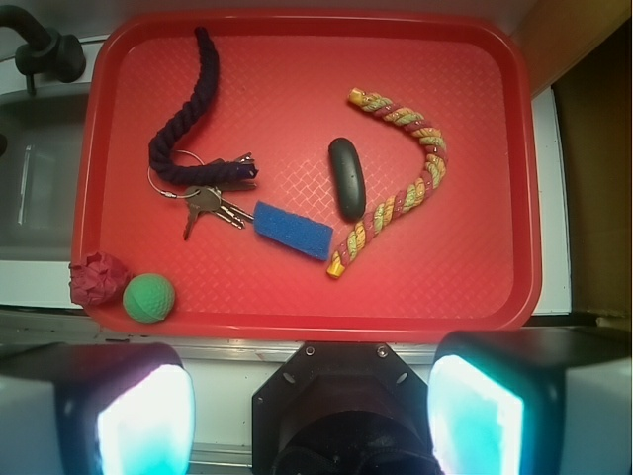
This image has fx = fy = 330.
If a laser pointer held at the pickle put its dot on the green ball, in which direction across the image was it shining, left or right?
left
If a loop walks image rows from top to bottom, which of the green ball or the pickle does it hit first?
the pickle
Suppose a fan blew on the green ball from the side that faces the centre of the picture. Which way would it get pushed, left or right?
left
